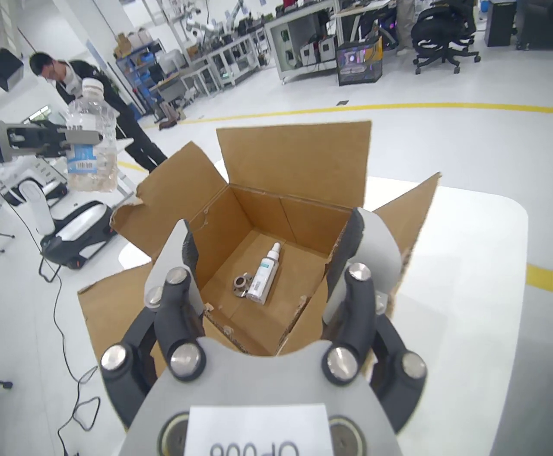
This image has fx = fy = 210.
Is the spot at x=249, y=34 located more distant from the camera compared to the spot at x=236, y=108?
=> Yes
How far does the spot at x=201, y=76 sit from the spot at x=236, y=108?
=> 2.0 metres
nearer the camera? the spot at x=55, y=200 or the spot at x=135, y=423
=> The spot at x=135, y=423
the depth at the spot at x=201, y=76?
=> 4.6 metres
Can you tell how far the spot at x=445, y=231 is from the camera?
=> 0.4 metres
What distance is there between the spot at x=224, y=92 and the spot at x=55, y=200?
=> 3.9 metres
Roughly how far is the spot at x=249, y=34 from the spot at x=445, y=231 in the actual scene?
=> 5.8 metres
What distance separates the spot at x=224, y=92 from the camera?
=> 4.6 metres
